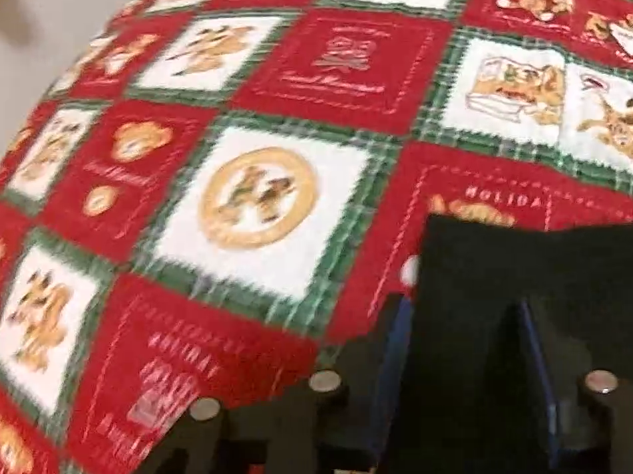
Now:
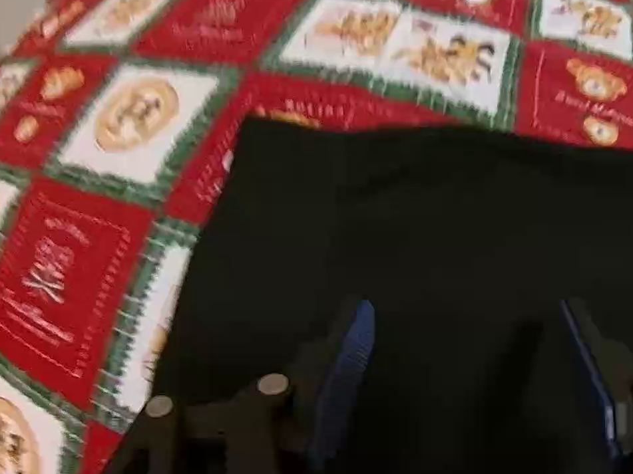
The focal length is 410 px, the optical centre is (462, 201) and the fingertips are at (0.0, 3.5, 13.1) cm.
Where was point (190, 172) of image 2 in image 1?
[354, 284]
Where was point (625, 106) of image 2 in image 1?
out of view
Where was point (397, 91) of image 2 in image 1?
[591, 173]
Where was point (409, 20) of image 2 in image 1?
[577, 76]
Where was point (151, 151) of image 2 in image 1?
[291, 251]
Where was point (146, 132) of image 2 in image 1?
[278, 223]
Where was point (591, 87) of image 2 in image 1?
out of view
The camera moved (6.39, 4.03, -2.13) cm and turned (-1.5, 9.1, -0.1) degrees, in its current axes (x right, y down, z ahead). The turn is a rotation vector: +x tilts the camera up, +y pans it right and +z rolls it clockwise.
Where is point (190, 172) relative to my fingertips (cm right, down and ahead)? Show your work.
Match in image 1: (354, 284)
Lens distortion: too large to triangulate
Estimated depth ≈ 15.7 cm
Right of the camera ≈ -12.4 cm
Down from the camera ≈ -1.3 cm
From the fingertips = (right, down, depth) - fingertips = (-12.4, -1.3, 15.7) - (0.0, 3.5, 13.1) = (-12.4, -4.8, 2.6) cm
Between the fingers? no
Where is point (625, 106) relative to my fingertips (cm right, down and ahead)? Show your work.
Match in image 1: out of view, so can't triangulate
Estimated depth ≈ 23.8 cm
Right of the camera ≈ 10.2 cm
Down from the camera ≈ -6.0 cm
From the fingertips = (right, down, depth) - fingertips = (10.2, -6.0, 23.8) - (0.0, 3.5, 13.1) = (10.2, -9.5, 10.7) cm
Between the fingers? no
